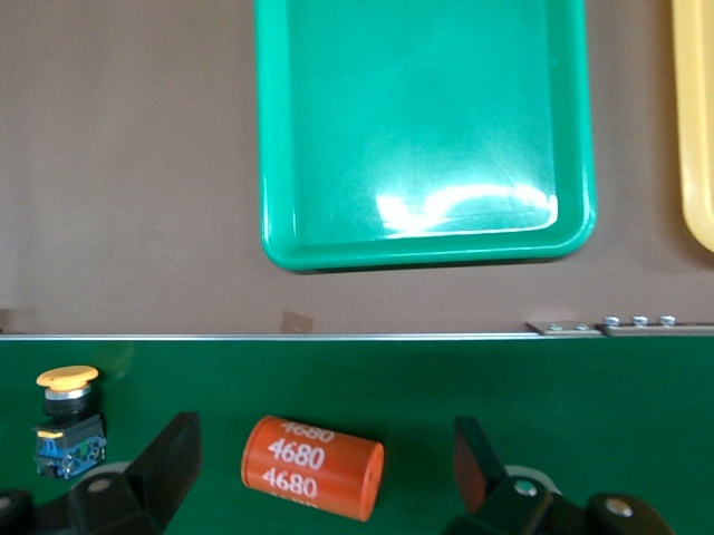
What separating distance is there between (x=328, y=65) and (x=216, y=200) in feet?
0.51

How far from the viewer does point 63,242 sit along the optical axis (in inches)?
17.61

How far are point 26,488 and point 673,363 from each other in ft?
1.61

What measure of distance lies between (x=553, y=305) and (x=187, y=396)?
0.917 ft

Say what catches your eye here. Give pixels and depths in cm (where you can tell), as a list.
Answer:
- yellow tray [698, 122]
- green tray [424, 252]: 32.2 cm
- orange cylinder [315, 466]: 25.8 cm

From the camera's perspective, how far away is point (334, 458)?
0.845 ft

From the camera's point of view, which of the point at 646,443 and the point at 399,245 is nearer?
the point at 646,443

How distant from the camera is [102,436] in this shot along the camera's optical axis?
0.34 m

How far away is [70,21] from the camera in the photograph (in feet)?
1.48

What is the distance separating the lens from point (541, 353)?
0.26m

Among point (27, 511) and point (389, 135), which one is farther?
point (389, 135)

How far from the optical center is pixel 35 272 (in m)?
0.46

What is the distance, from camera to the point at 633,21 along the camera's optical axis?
0.30m

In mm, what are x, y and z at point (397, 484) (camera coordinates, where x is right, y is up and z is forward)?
(24, -139, 277)

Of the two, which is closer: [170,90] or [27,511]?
[27,511]

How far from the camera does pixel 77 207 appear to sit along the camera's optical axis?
1.452 ft

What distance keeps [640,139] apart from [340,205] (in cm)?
22.6

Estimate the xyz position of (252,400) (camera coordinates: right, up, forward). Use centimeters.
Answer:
(-7.6, -9.3, 30.6)
